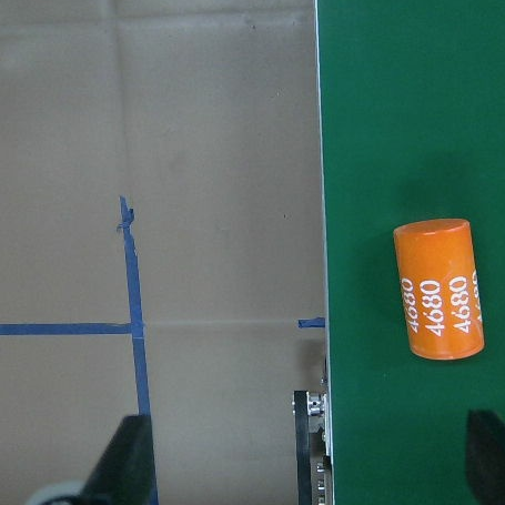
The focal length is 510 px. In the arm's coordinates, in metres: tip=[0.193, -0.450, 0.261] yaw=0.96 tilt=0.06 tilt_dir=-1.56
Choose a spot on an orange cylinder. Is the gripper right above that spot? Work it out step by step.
Orange cylinder: pixel (435, 249)
Spot straight below the gripper: (299, 269)
Offset right in the image ≈ 0.080 m
Offset up in the image ≈ 0.032 m
Image right, in the arm's axes = (cos(yaw), sin(yaw)) = (cos(0.96), sin(0.96)) = (0.574, 0.819)
Image up, in the arm's axes = (-sin(yaw), cos(yaw)) = (-0.819, 0.574)
Move = offset right × image right + offset up × image up = 0.080 × (0.574, 0.819) + 0.032 × (-0.819, 0.574) = (0.020, 0.084) m
New position = tip + move = (0.193, -0.450) + (0.020, 0.084) = (0.213, -0.366) m
Distance to move = √(0.020² + 0.084²) = 0.086 m
Lined up (within 0.02 m)? 0.086 ≥ 0.02, so no
